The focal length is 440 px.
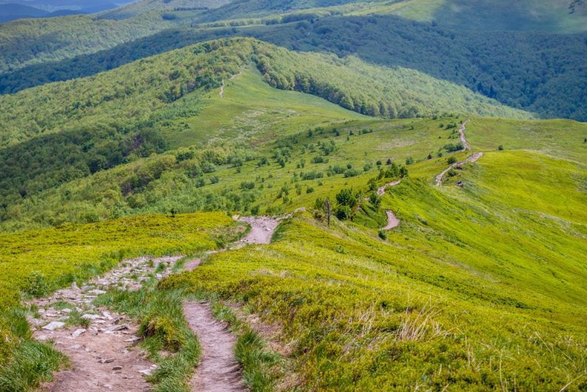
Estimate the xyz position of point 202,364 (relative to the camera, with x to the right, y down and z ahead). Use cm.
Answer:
(-305, 563, 1478)

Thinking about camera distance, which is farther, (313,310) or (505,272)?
(505,272)

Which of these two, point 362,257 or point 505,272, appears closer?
point 362,257

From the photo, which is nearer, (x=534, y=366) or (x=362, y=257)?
(x=534, y=366)

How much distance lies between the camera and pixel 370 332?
14.5m

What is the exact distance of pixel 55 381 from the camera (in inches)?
497

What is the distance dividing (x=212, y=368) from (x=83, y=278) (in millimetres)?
17142

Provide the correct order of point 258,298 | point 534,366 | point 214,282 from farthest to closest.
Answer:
1. point 214,282
2. point 258,298
3. point 534,366

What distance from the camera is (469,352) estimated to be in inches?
515

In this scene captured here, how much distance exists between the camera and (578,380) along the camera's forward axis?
463 inches

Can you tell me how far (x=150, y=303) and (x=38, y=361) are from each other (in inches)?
339

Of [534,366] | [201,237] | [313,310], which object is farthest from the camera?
[201,237]

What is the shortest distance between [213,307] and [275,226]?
51183 millimetres

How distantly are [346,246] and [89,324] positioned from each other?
4011cm

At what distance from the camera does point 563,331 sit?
81.0 ft

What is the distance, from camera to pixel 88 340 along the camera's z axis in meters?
16.6

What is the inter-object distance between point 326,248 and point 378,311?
3560cm

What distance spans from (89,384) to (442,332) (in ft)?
36.4

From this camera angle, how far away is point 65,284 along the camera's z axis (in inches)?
1003

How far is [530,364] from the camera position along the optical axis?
513 inches

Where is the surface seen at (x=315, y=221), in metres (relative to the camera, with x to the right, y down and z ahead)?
(3.27, 3.95, 67.15)

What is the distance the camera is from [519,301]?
1683 inches

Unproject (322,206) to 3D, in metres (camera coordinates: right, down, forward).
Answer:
(5.08, 1.96, 77.55)
